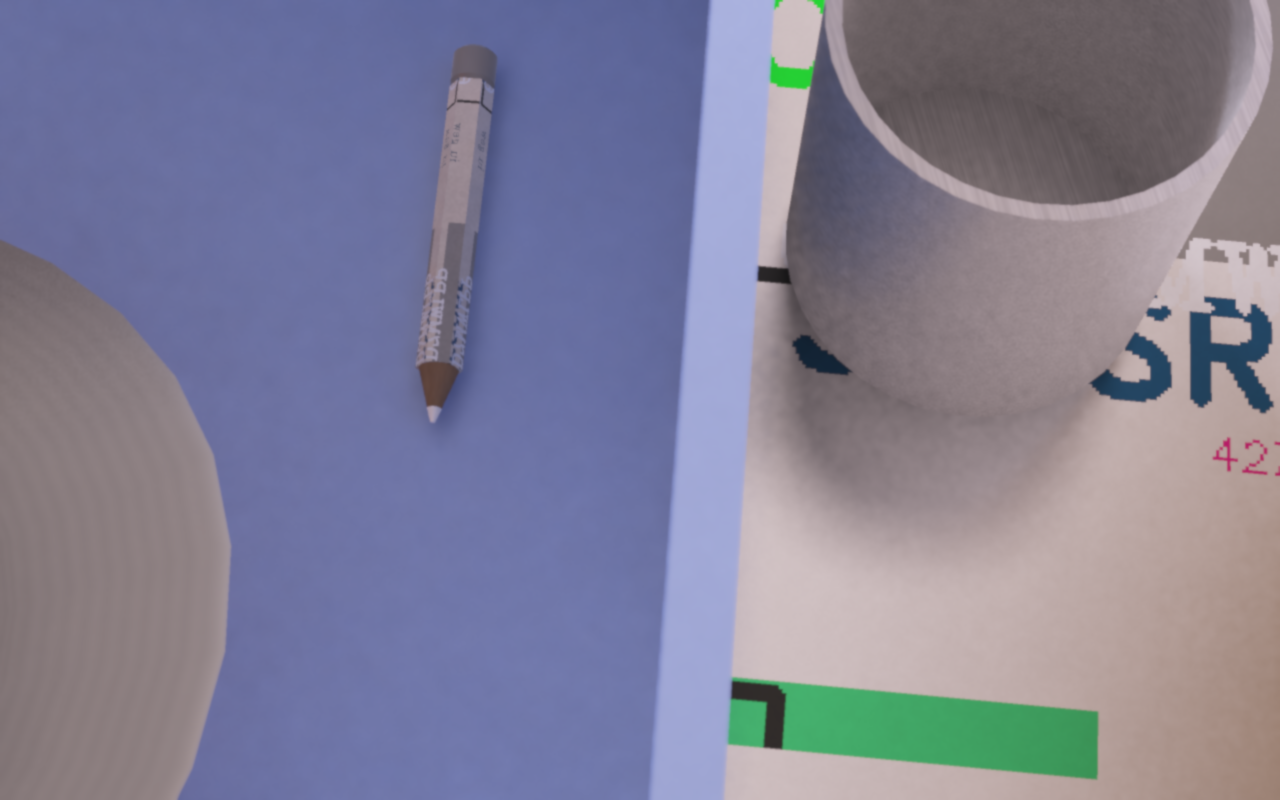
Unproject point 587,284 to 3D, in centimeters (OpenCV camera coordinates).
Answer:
(-1.1, -2.5, 46.5)

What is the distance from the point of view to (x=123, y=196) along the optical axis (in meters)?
0.471

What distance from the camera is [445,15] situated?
0.490 metres

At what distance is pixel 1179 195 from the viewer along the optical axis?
37.7cm

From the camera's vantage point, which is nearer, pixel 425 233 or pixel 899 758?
pixel 899 758

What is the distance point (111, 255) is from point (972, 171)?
188 mm

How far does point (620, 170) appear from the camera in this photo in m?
0.475

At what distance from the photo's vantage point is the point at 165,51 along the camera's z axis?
1.591 feet

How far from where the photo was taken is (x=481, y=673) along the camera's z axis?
43.2 cm

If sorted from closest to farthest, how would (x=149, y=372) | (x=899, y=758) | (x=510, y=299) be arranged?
(x=149, y=372) < (x=899, y=758) < (x=510, y=299)

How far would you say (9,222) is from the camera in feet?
1.536

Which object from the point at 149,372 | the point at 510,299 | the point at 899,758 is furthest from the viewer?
the point at 510,299

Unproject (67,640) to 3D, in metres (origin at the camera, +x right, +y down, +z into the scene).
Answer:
(-0.082, 0.034, 0.310)

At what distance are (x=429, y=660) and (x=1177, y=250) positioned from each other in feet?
0.549

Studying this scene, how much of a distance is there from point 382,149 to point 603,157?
0.049m

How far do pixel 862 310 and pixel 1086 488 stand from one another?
2.49 inches

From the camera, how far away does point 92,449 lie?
337mm

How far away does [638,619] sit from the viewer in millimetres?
437

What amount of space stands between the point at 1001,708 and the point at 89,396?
19.4 centimetres

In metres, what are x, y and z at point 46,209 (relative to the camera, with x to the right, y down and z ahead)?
(-0.129, -0.041, 0.469)

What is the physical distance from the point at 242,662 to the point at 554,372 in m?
0.088

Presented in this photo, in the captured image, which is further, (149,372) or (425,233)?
(425,233)

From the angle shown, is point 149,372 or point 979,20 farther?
point 979,20
